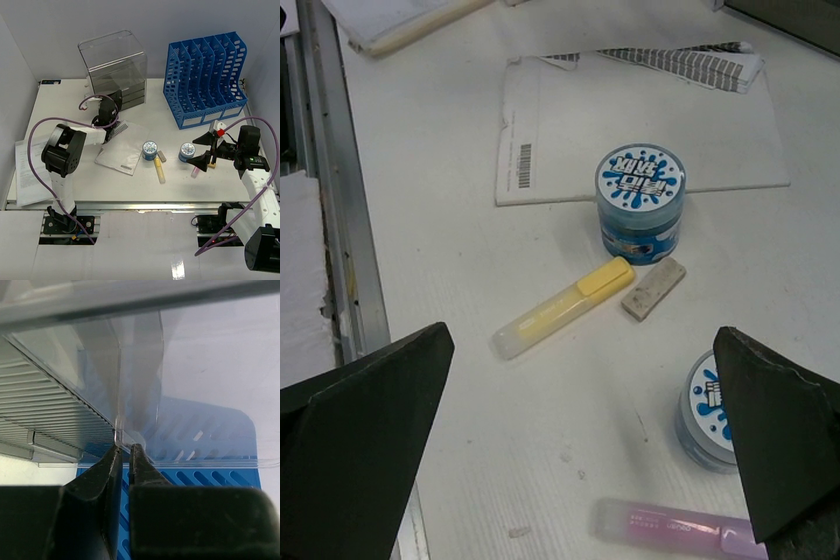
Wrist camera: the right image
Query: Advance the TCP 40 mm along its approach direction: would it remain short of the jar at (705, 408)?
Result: no
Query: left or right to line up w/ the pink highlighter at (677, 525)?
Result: Easy: right.
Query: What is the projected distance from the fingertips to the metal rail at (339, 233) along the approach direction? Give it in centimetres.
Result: 21.4 cm along the approach axis.
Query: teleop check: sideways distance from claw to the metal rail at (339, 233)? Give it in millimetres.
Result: Maybe 234 mm left.
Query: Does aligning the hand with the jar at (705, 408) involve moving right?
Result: yes
